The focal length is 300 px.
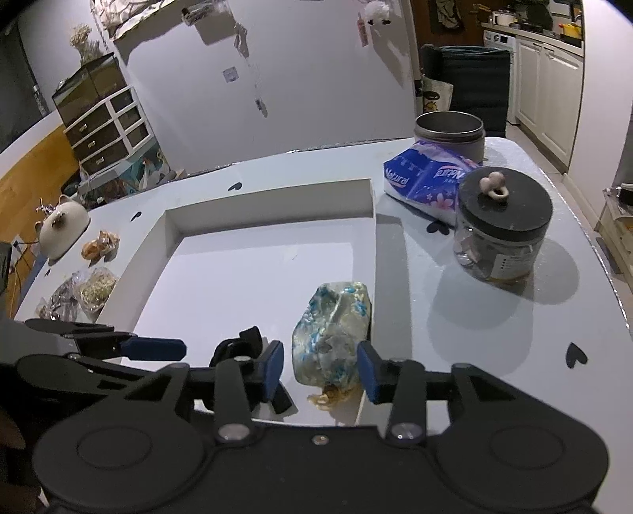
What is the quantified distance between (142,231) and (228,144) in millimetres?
811

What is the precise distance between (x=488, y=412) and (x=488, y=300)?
0.22 metres

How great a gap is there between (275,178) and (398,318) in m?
0.33

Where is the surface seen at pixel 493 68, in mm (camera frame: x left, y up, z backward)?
(-658, 790, -772)

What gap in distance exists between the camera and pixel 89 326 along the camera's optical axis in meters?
0.18

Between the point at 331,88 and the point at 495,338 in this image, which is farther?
the point at 331,88

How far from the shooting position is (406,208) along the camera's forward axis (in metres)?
0.36

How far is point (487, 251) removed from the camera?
0.774 ft

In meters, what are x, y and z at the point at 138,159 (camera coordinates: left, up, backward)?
(0.789, 0.494, -1.018)

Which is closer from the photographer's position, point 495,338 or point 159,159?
point 495,338

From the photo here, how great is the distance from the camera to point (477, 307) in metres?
0.25

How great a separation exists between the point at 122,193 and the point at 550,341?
1.36m

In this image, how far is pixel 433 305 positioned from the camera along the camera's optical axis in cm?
26.2

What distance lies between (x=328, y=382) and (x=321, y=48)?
1062 millimetres

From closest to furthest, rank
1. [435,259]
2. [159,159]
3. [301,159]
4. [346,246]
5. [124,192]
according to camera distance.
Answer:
1. [435,259]
2. [346,246]
3. [301,159]
4. [124,192]
5. [159,159]

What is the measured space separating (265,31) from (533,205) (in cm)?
104.3

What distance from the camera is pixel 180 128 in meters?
1.09

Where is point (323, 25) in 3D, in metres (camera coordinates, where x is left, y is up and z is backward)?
(-0.004, 0.848, -0.733)

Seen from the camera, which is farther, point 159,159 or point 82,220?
point 159,159

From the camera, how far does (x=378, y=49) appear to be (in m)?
0.78

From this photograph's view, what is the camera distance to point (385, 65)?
2.726 ft

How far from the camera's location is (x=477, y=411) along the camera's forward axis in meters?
0.06

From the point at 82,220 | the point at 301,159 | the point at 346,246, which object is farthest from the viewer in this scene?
the point at 82,220
